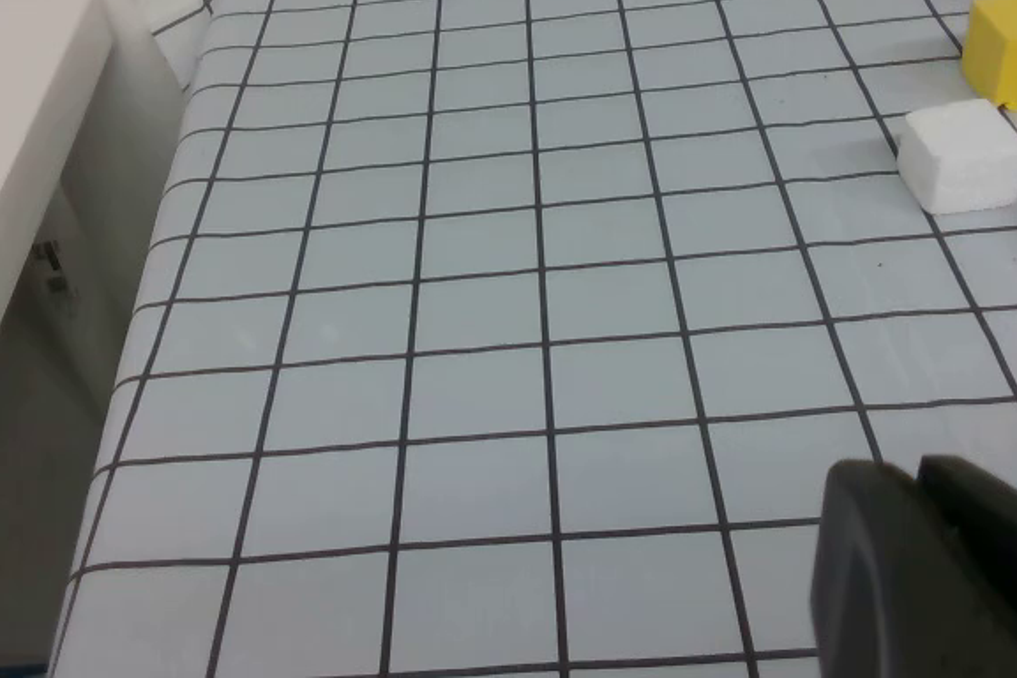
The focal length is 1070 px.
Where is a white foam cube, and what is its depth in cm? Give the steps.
Pixel: (961, 152)
Edges: (953, 104), (968, 211)
Size in the image = √((968 − 953)² + (211 − 104)²) = 108 px
Real size ≈ 4.0 cm
Depth = focal length × real size ÷ size in the image = 1070 × 4.0 ÷ 108 = 39.6 cm
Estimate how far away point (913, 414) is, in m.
0.330
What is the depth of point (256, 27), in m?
0.588
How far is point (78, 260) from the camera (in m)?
0.675
